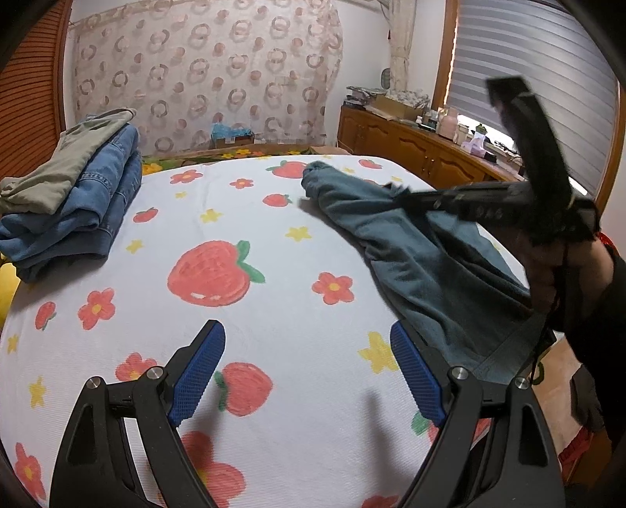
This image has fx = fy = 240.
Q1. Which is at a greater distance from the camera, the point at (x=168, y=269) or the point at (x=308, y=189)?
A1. the point at (x=308, y=189)

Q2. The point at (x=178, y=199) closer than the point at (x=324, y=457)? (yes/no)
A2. no

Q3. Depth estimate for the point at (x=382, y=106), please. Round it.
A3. 1.51 m

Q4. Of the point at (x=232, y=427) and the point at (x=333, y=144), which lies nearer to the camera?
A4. the point at (x=232, y=427)

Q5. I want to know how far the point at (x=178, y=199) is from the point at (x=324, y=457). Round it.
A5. 0.31 m

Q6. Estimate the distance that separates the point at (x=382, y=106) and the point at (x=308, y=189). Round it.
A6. 1.77 m

